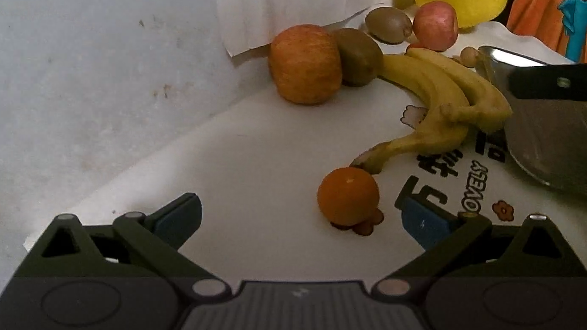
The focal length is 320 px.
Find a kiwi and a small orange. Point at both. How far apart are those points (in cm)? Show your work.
Kiwi: pixel (358, 57), depth ≈ 27.3 cm
Small orange: pixel (348, 195), depth ≈ 15.9 cm
Gap in the image plane ≈ 9.8 cm
Depth gap = 27.3 - 15.9 = 11.4 cm
Distance = √(gap in the image plane² + depth gap²) = √(9.8² + 11.4²) = 15.0 cm
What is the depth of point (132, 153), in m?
0.190
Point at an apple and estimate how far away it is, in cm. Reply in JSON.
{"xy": [305, 65], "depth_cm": 23.6}
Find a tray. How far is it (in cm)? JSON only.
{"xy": [566, 135], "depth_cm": 25.5}
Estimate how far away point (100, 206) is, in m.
0.157
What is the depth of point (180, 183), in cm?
18.3
